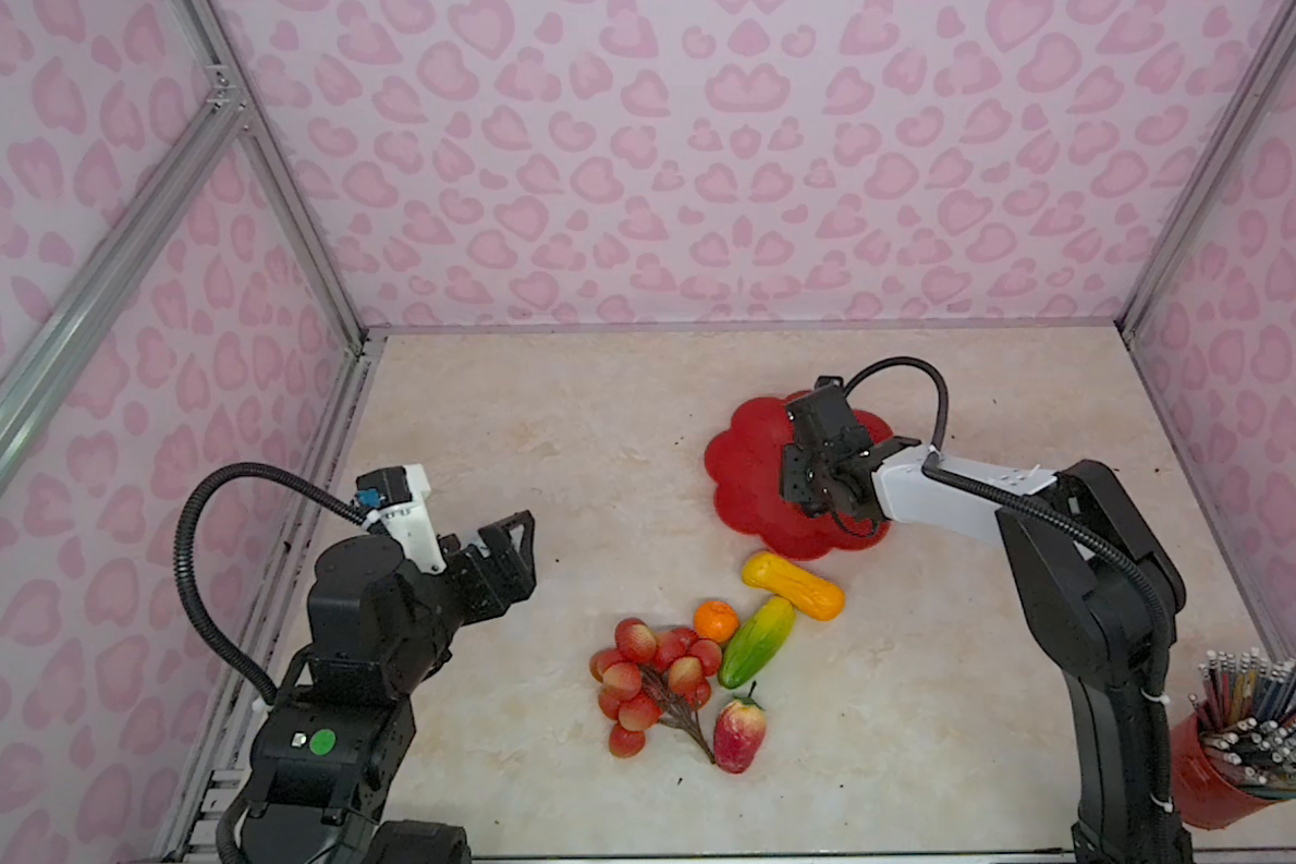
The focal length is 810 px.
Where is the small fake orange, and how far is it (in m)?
(716, 620), 0.891 m
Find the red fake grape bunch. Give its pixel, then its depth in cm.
(656, 676), 85.6 cm
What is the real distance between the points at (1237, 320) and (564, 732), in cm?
97.2
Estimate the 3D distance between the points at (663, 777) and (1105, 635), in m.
0.477
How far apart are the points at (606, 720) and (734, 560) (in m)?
0.236
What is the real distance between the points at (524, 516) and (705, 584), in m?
0.315
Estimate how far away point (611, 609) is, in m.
0.948
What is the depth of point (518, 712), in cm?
87.4
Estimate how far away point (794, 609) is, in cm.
91.6
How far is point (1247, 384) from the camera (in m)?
1.036
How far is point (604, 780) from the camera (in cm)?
82.9
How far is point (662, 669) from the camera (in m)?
0.847
